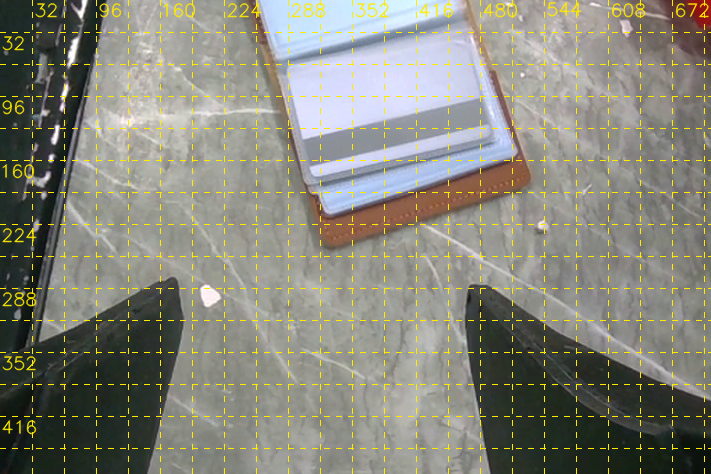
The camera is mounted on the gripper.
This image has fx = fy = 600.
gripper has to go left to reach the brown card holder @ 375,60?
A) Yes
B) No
B
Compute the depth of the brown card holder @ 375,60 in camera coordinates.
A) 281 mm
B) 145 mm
A
